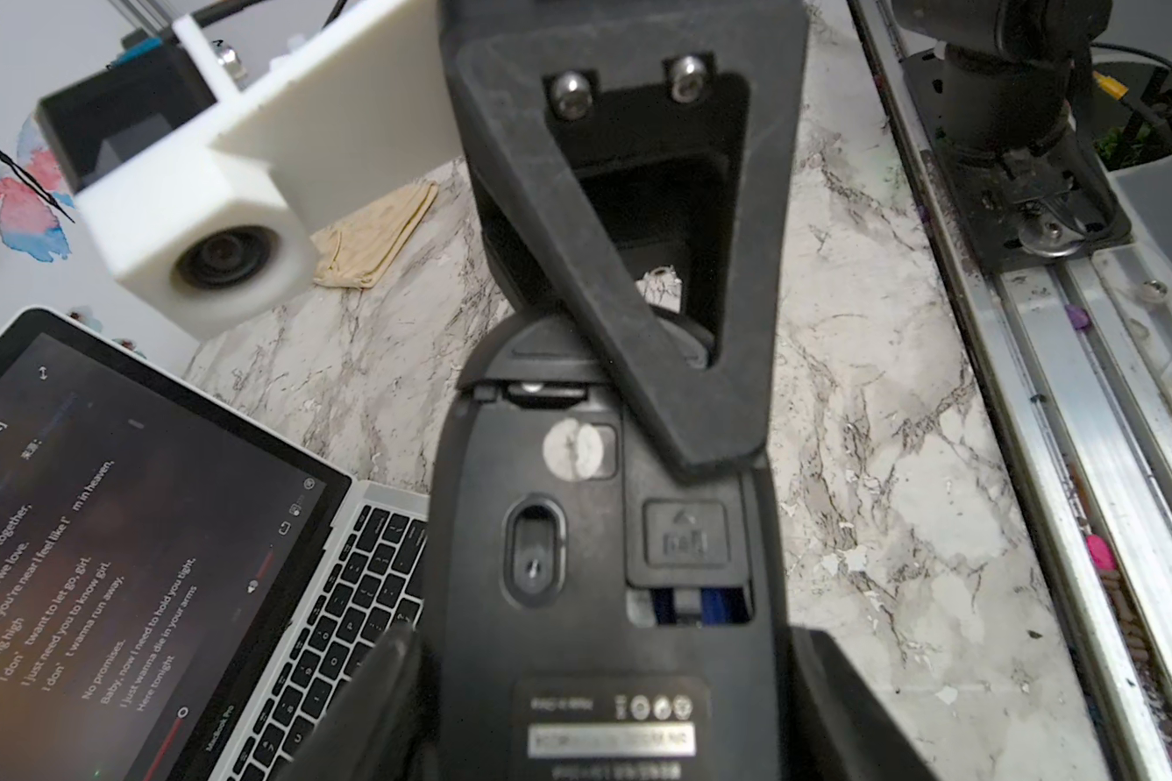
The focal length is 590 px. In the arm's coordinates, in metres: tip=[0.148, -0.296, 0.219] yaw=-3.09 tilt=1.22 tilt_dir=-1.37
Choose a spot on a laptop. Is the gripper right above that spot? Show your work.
Laptop: pixel (68, 629)
Going straight down, the gripper lands at: (600, 658)
Offset right in the picture: about -0.333 m
Offset up in the picture: about 0.065 m
Picture right, in the arm's axes = (cos(yaw), sin(yaw)) = (cos(-3.09), sin(-3.09)) = (-0.999, -0.052)
Picture up, in the arm's axes = (-sin(yaw), cos(yaw)) = (0.052, -0.999)
Move = offset right * picture right + offset up * picture up = -0.333 * (-0.999, -0.052) + 0.065 * (0.052, -0.999) = (0.336, -0.048) m
Target = tip + move = (0.148, -0.296) + (0.336, -0.048) = (0.484, -0.344) m
Distance to move = sqrt(0.336^2 + (-0.048)^2) = 0.339 m
Lined up (within 0.02 m)? 0.339 >= 0.02, so no
